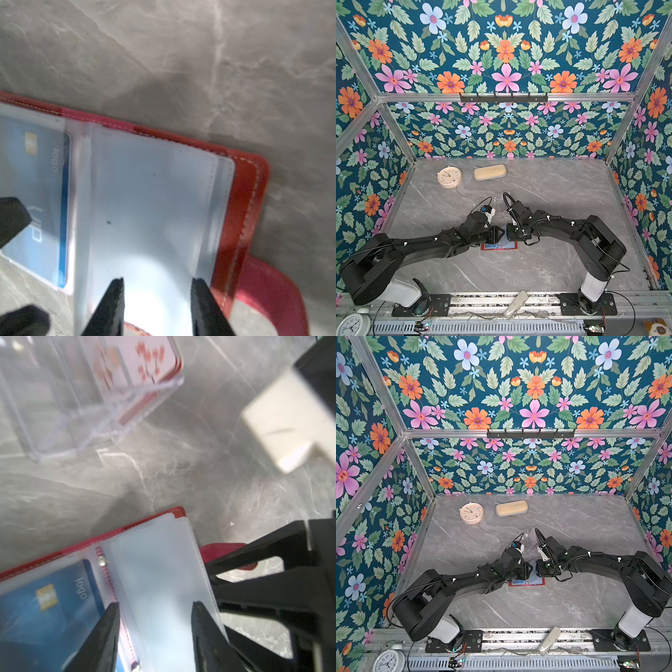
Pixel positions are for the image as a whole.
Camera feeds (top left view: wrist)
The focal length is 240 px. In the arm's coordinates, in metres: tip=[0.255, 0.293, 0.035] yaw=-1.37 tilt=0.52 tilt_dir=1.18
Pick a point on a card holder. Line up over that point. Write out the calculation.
Card holder: pixel (245, 190)
Spot straight below the gripper: (170, 261)
Gap right in the picture: about 0.030 m
Gap up in the picture: about 0.037 m
Picture right, in the arm's axes = (cos(yaw), sin(yaw)) = (cos(-1.37), sin(-1.37)) = (0.199, -0.980)
Picture up, in the arm's axes = (-sin(yaw), cos(yaw)) = (0.980, 0.199)
Move = gap right * picture right + gap up * picture up = 0.030 * (0.199, -0.980) + 0.037 * (0.980, 0.199) = (0.042, -0.022) m
Goal = tip + move = (0.255, 0.293) + (0.042, -0.022) = (0.297, 0.271) m
Length of the move = sqrt(0.042^2 + (-0.022)^2) = 0.047 m
Lined up before the move (within 0.02 m)? 0.047 >= 0.02, so no
